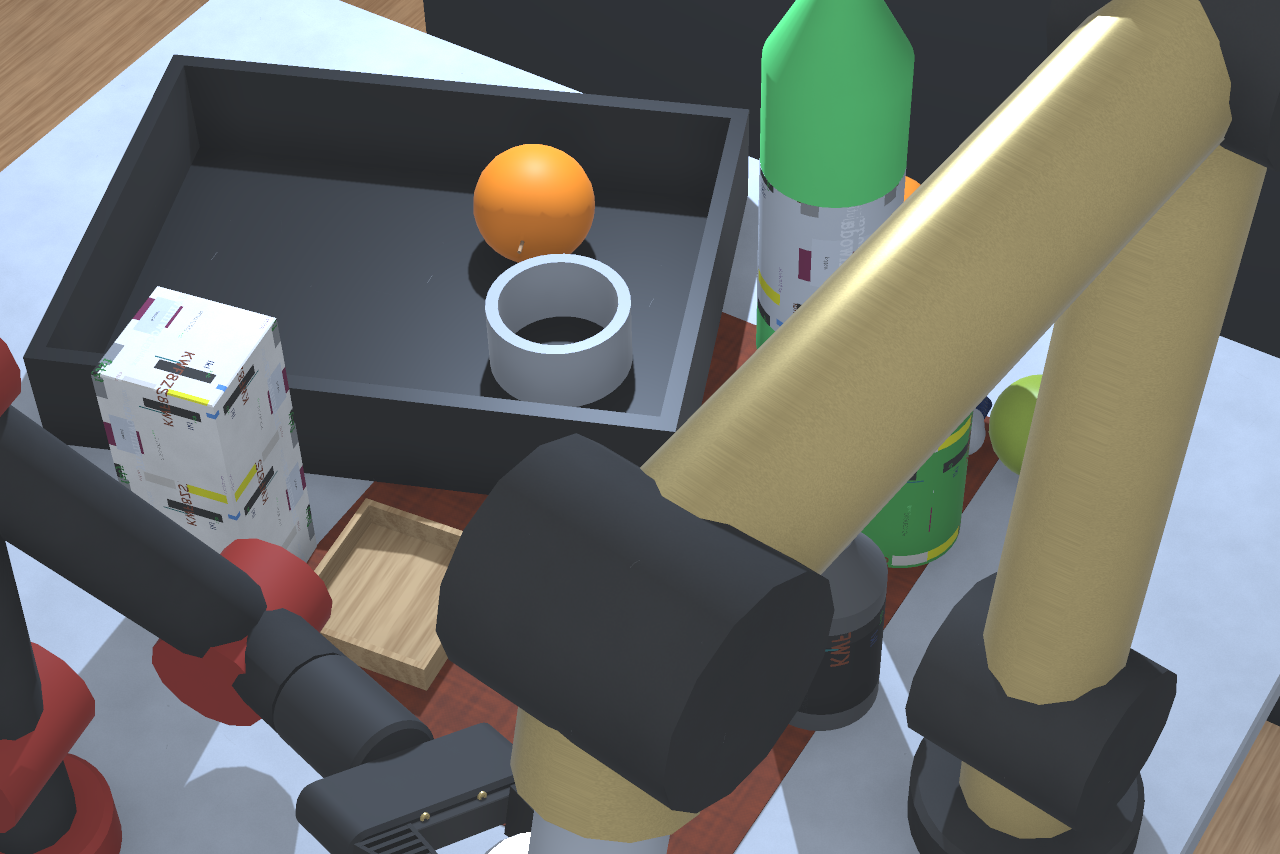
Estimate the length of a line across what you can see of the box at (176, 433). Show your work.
Actual span ≈ 10.2 cm
Endpoints: (110, 445), (293, 413)
Apparent span = sqrt((293 - 110)^2 + (445 - 413)^2) = 186 px
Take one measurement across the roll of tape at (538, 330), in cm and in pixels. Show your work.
Actual span ≈ 9.0 cm
Endpoints: (487, 332), (631, 328)
Apparent span = sqrt((631 - 487)^2 + (332 - 328)^2) = 144 px
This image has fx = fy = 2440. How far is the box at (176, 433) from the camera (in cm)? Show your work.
Distance from the camera = focal length * actual span / apparent span = 2440 * 10.2 / 186 = 133.8 cm
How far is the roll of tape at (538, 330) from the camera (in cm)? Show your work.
Distance from the camera = focal length * actual span / apparent span = 2440 * 9.0 / 144 = 152.5 cm
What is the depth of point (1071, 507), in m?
1.116
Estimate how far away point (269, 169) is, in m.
1.701
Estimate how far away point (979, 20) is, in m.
1.805
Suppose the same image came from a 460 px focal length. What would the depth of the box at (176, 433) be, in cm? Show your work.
Distance from the camera = focal length * actual span / apparent span = 460 * 10.2 / 186 = 25.2 cm
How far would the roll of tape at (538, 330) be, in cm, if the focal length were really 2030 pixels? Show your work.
Distance from the camera = focal length * actual span / apparent span = 2030 * 9.0 / 144 = 126.9 cm
